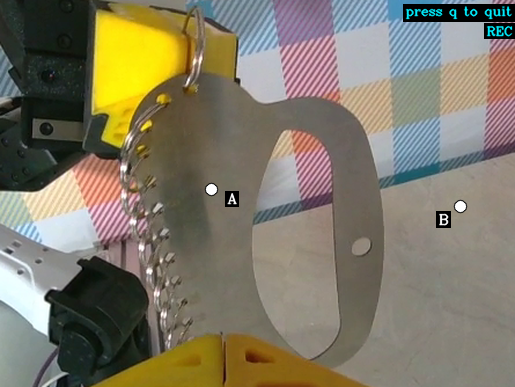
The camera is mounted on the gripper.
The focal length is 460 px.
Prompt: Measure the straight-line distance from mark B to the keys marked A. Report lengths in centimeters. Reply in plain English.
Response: From mark B to the keys marked A it is 62.5 cm.

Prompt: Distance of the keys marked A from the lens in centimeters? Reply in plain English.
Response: In this image, the depth of the keys marked A is roughly 13.5 cm.

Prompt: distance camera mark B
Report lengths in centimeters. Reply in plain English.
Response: The scene depth at mark B is 68.0 cm.

